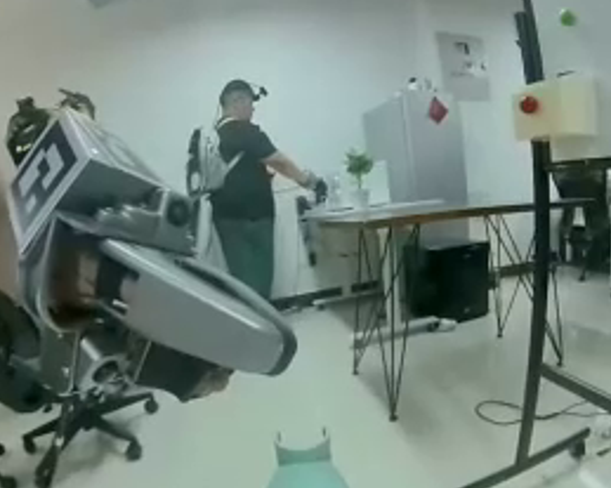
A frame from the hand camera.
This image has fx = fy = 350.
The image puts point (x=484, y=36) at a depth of 3.49 meters.
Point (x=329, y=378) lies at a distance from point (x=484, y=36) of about 3.87 meters.
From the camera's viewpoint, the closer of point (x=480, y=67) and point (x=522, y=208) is point (x=522, y=208).
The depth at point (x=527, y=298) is 2.75 meters.
